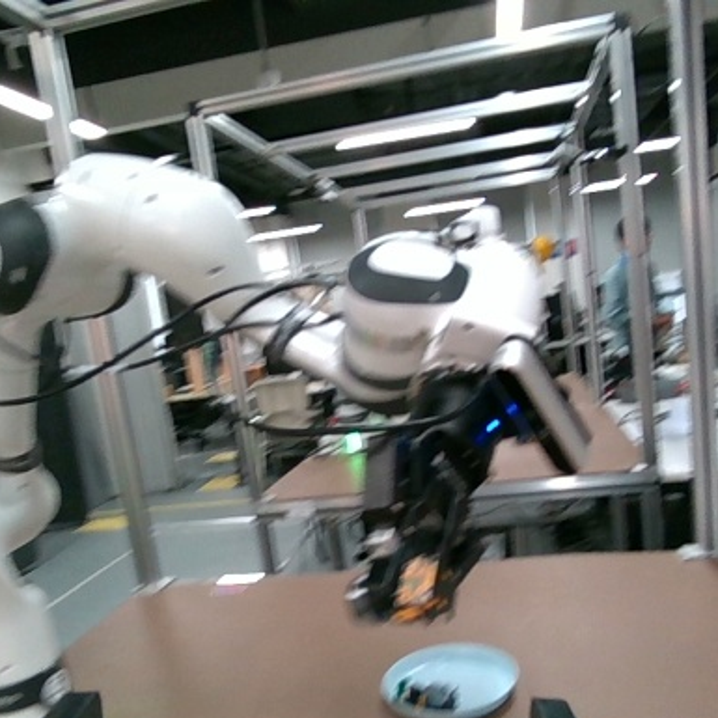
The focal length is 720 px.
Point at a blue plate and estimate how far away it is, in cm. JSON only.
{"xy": [482, 672], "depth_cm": 100.9}
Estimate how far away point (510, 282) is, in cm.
62.9
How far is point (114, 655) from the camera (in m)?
1.263
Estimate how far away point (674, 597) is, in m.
1.197
